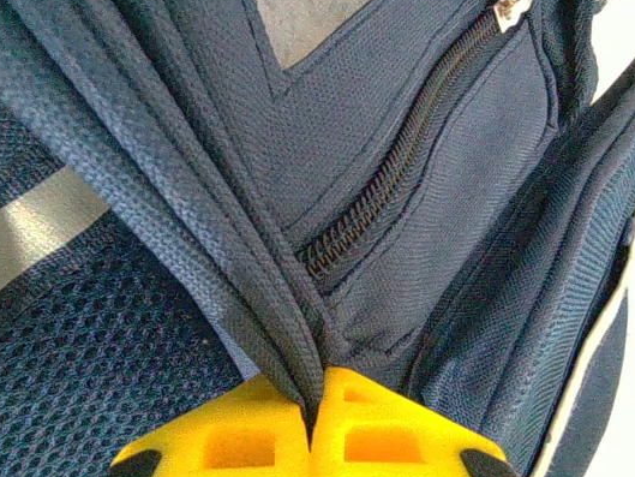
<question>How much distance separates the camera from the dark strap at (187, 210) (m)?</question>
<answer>0.068 m</answer>
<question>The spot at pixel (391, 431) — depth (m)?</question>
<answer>0.072 m</answer>
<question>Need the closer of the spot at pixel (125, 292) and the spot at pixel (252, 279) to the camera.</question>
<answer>The spot at pixel (252, 279)</answer>
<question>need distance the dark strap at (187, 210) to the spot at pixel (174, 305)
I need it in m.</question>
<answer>0.042 m</answer>
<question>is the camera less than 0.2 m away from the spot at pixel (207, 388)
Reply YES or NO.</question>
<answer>YES</answer>
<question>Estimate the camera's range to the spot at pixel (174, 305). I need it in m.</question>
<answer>0.103 m</answer>
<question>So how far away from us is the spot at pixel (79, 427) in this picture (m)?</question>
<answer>0.094 m</answer>
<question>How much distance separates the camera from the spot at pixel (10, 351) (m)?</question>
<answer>0.087 m</answer>
